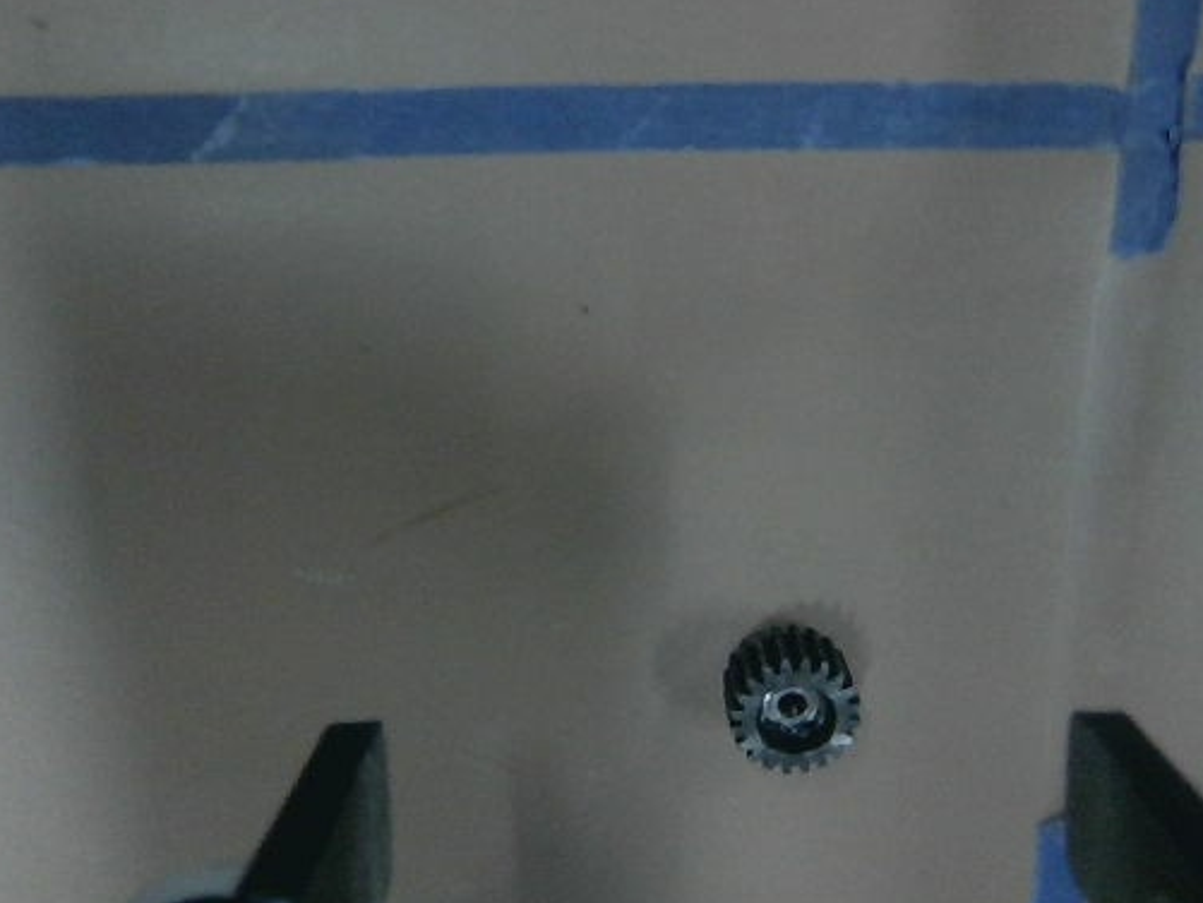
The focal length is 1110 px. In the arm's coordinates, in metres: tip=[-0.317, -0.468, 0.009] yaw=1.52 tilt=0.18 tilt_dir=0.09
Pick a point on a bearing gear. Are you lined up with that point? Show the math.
Bearing gear: pixel (788, 690)
Where the gripper would land: (706, 656)
Error right in the image ≈ 0.013 m
Error up in the image ≈ -0.004 m
Image right, in the arm's axes = (cos(yaw), sin(yaw)) = (cos(1.52), sin(1.52)) = (0.051, 0.999)
Image up, in the arm's axes = (-sin(yaw), cos(yaw)) = (-0.999, 0.051)
Move = error right · image right + error up · image up = 0.013 · (0.051, 0.999) + (-0.004) · (-0.999, 0.051) = (0.005, 0.013) m
Goal = tip + move = (-0.317, -0.468) + (0.005, 0.013) = (-0.312, -0.455) m
Length of the move = √(0.005² + 0.013²) = 0.014 m
Lined up (within 0.02 m)? 0.014 < 0.02, so yes
